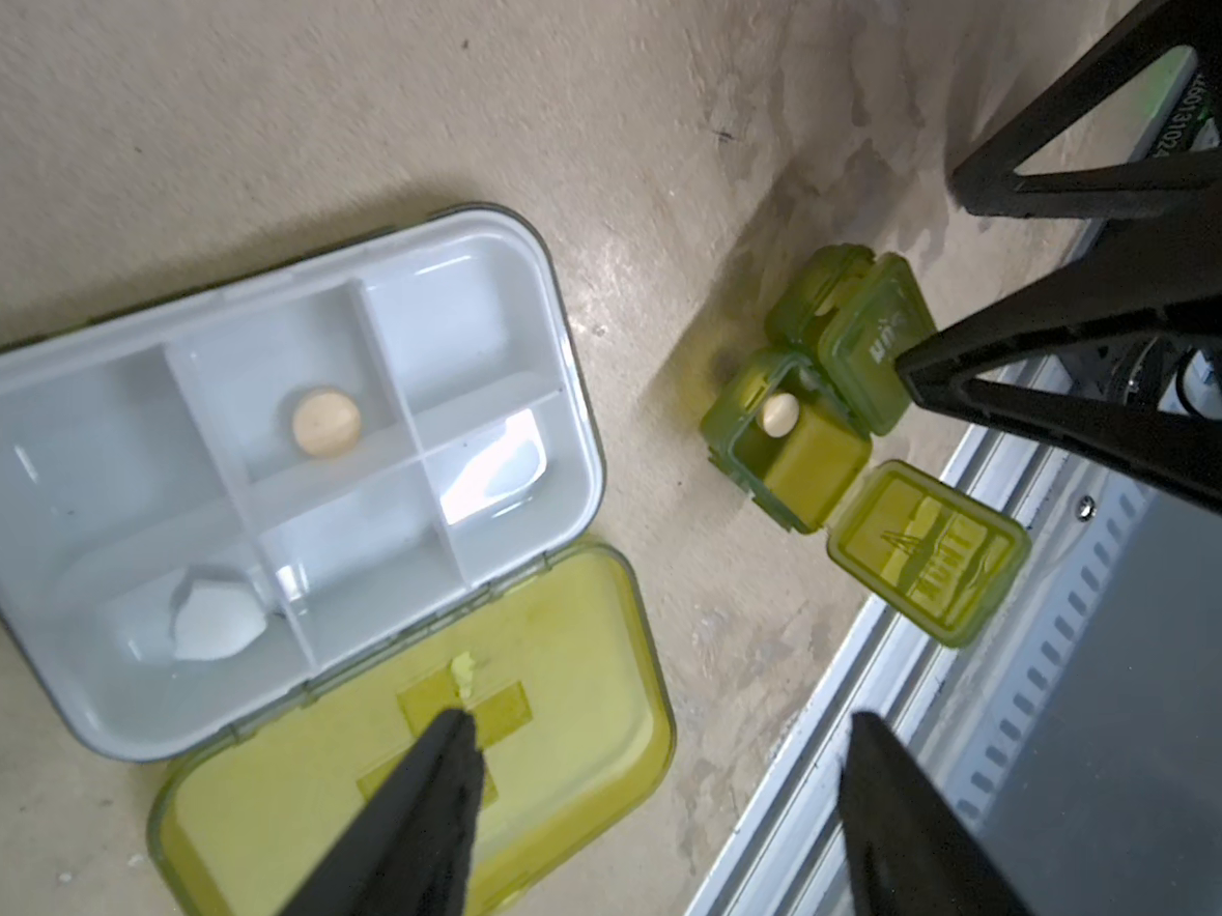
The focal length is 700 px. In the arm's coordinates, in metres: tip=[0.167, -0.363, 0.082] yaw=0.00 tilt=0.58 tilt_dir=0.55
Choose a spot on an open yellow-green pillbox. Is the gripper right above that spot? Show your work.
Open yellow-green pillbox: at (266, 483)
Spot straight below the gripper: (530, 565)
Error right in the image ≈ -0.046 m
Error up in the image ≈ 0.025 m
Image right, in the arm's axes = (cos(yaw), sin(yaw)) = (cos(0.00), sin(0.00)) = (1.000, 0.000)
Image up, in the arm's axes = (-sin(yaw), cos(yaw)) = (0.000, 1.000)
Move = error right × image right + error up × image up = -0.046 × (1.000, 0.000) + 0.025 × (0.000, 1.000) = (-0.046, 0.025) m
New position = tip + move = (0.167, -0.363) + (-0.046, 0.025) = (0.121, -0.338) m
Length of the move = √((-0.046)² + 0.025²) = 0.052 m
Lined up (within 0.02 m)? 0.052 ≥ 0.02, so no
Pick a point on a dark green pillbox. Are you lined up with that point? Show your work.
Dark green pillbox: at (793, 440)
Spot straight below the gripper: (530, 565)
Error right in the image ≈ 0.066 m
Error up in the image ≈ 0.017 m
Image right, in the arm's axes = (cos(yaw), sin(yaw)) = (cos(0.00), sin(0.00)) = (1.000, 0.000)
Image up, in the arm's axes = (-sin(yaw), cos(yaw)) = (0.000, 1.000)
Move = error right × image right + error up × image up = 0.066 × (1.000, 0.000) + 0.017 × (0.000, 1.000) = (0.066, 0.017) m
New position = tip + move = (0.167, -0.363) + (0.066, 0.017) = (0.233, -0.346) m
Length of the move = √(0.066² + 0.017²) = 0.068 m
Lined up (within 0.02 m)? 0.068 ≥ 0.02, so no
